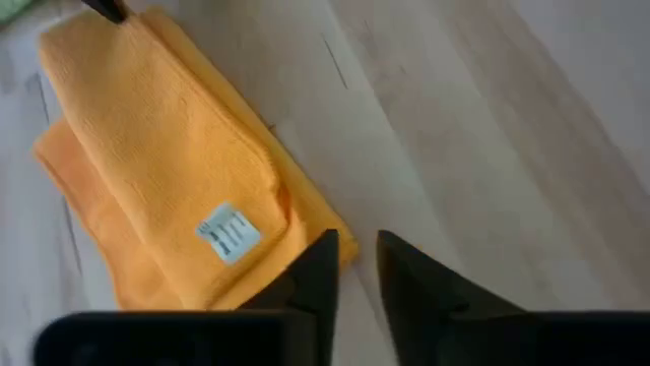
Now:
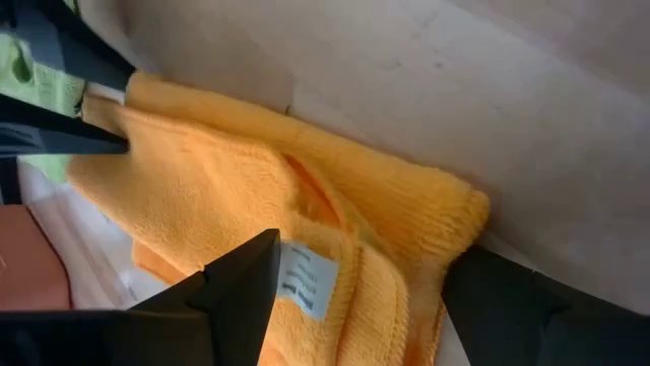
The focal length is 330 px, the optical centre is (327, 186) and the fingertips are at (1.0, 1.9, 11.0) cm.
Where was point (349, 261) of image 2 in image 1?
[272, 237]
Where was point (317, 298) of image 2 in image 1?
[236, 250]
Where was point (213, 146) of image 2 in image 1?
[215, 117]
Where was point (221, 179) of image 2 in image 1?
[201, 138]
